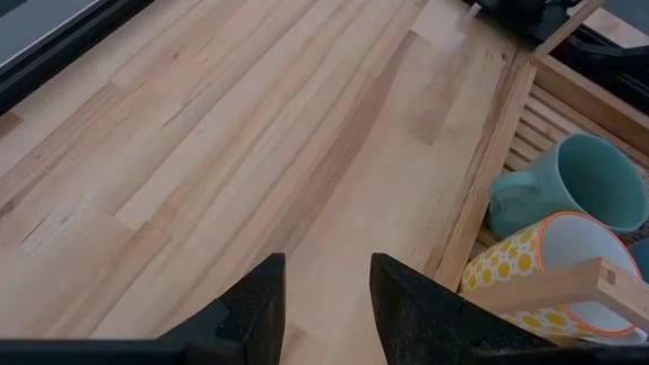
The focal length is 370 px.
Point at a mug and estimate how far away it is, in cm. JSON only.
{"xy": [581, 179], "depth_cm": 34.3}
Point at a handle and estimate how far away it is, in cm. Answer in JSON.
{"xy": [520, 181], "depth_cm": 30.5}
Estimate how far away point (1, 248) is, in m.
0.273
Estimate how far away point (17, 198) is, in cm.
28.9
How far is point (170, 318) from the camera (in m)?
0.281
